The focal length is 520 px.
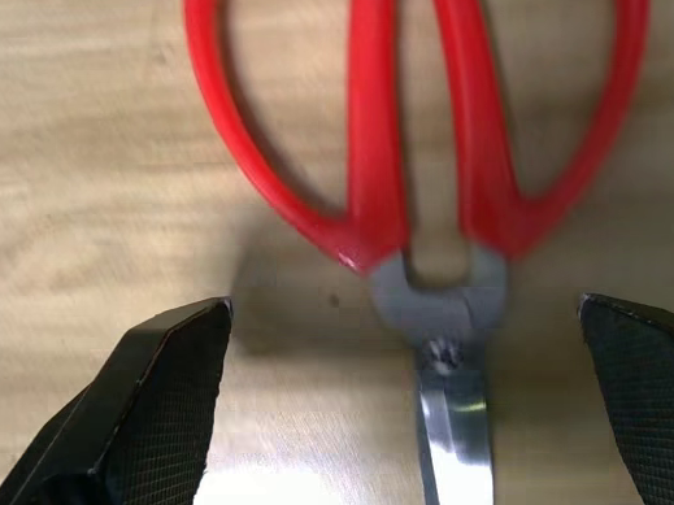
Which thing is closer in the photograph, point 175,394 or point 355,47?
point 175,394

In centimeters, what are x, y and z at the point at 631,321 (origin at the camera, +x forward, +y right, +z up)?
(8.1, 4.8, -1.1)

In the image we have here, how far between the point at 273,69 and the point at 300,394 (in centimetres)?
6.9

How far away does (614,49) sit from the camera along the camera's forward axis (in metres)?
0.103

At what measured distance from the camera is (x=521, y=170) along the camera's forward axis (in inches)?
4.06

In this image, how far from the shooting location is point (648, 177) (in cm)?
10.0

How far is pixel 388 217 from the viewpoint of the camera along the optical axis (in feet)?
0.340

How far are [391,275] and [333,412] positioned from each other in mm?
31

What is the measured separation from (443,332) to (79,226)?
0.264 ft

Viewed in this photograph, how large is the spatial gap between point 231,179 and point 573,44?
7.5 centimetres

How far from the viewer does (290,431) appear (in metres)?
0.107

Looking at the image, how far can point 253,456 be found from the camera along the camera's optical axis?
108mm

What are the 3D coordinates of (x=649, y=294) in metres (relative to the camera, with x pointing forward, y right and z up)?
(0.099, 0.063, -0.008)

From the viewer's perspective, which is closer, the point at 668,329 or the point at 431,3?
the point at 668,329

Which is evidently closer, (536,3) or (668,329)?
(668,329)

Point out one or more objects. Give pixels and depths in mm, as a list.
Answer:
- scissors (377, 149): 104 mm

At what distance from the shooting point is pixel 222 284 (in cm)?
10.9

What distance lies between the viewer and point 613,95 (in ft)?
0.333
